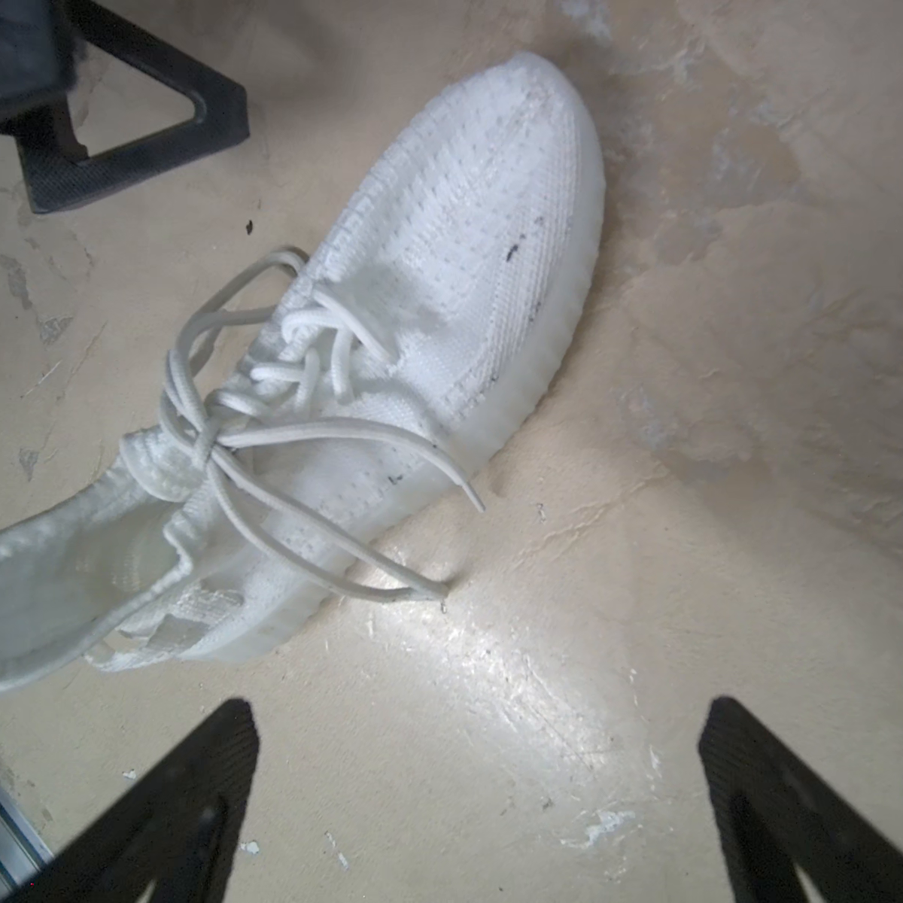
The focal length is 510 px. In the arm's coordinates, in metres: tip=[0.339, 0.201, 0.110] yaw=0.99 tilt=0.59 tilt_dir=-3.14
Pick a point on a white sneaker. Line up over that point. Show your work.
White sneaker: at (399, 365)
Where the gripper would land: (564, 597)
Error right in the image ≈ -0.046 m
Error up in the image ≈ 0.076 m
Image right, in the arm's axes = (cos(yaw), sin(yaw)) = (cos(0.99), sin(0.99)) = (0.549, 0.836)
Image up, in the arm's axes = (-sin(yaw), cos(yaw)) = (-0.836, 0.549)
Move = error right × image right + error up × image up = -0.046 × (0.549, 0.836) + 0.076 × (-0.836, 0.549) = (-0.089, 0.003) m
Target = tip + move = (0.339, 0.201) + (-0.089, 0.003) = (0.250, 0.204) m
Distance to move = √((-0.089)² + 0.003²) = 0.089 m
Lined up before the move (within 0.02 m)? 0.089 ≥ 0.02, so no
